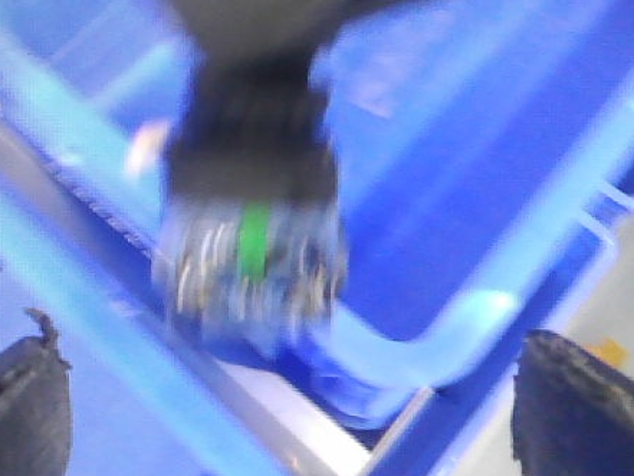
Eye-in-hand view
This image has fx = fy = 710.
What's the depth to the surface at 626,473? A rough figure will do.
Roughly 8 cm from the viewpoint.

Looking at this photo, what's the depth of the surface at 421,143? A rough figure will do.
Somewhere near 45 cm.

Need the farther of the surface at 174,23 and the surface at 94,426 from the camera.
The more distant is the surface at 94,426.

